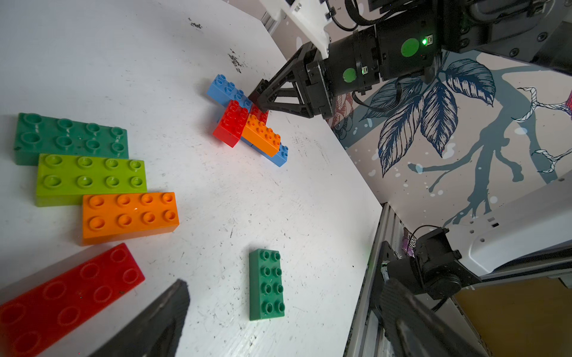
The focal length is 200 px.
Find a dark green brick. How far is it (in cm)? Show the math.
Pixel: (267, 298)
Edge pixels: (250, 284), (281, 284)
Apparent size = 281 − 250 = 31 px
Physical size ≈ 3.4 cm
Depth = focal length × physical size ÷ apparent size = 200 × 3.4 ÷ 31 = 21.9 cm
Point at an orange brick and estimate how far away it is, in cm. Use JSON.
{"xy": [128, 216], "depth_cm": 15.8}
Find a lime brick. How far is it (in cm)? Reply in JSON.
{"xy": [70, 176], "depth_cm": 14.8}
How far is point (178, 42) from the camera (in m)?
0.335
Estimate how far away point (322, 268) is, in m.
0.316
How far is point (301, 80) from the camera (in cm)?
23.1
